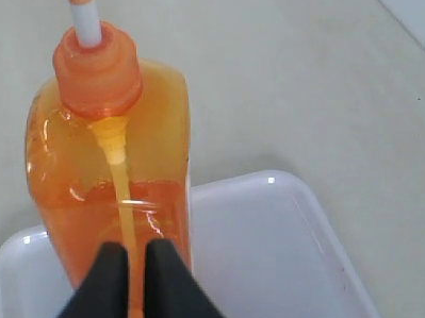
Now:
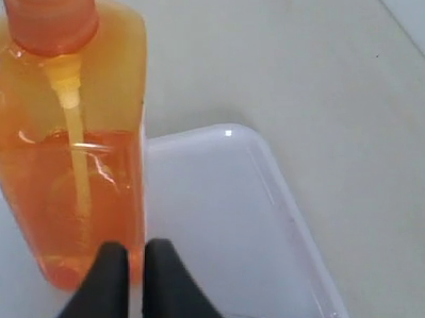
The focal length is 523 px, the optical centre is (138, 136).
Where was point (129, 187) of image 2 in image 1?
[176, 237]
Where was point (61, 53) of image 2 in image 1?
[108, 116]
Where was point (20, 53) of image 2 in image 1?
[70, 116]
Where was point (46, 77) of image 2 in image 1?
[94, 136]
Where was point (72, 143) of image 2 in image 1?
[120, 199]
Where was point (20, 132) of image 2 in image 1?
[71, 188]
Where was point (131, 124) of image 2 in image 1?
[175, 177]
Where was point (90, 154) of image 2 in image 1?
[136, 209]
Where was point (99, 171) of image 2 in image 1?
[145, 222]
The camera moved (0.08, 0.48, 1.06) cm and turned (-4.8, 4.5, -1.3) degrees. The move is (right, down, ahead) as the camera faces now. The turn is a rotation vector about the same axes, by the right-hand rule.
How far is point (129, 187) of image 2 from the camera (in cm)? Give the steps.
Match in image 1: (176, 237)
Lens distortion: small
With the camera's turn undone = (176, 237) rotated by (4.8, -4.5, 1.3) degrees = (133, 192)
Disparity in y = 192 - 187 = 5 px, too small to triangulate
Estimated depth: about 24.8 cm
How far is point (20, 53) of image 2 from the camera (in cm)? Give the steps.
Match in image 1: (70, 116)
Lens distortion: small
With the camera's turn undone = (70, 116) rotated by (4.8, -4.5, 1.3) degrees = (28, 69)
Disparity in y = 69 - 53 = 16 px
Pixels from centre = 69 - 136 = -67 px
Depth = (focal length * move down - pixels from centre * move ahead) / disparity = (523 * 0.48 - (-67) * 1.06) / 16 = (251.04 - (-71.02)) / 16 = 322.06 / 16 = 20.1 cm
